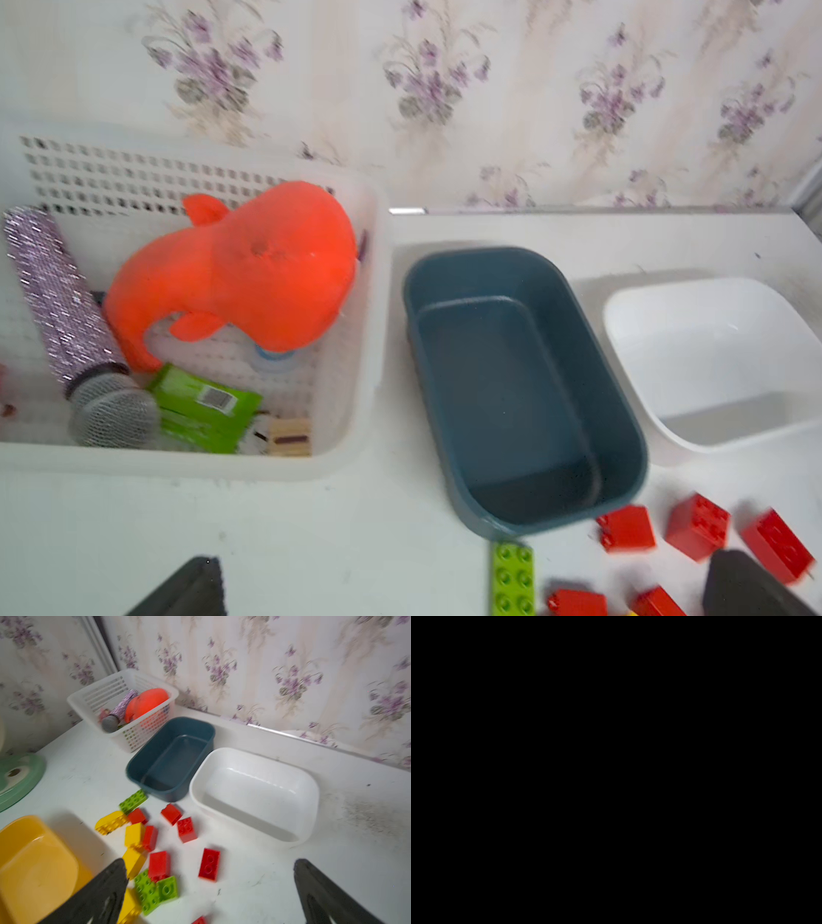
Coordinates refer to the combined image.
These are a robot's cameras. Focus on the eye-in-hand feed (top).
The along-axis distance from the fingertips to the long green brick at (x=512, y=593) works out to 17.3 centimetres.
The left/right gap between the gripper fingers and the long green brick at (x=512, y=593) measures 3.2 centimetres right.
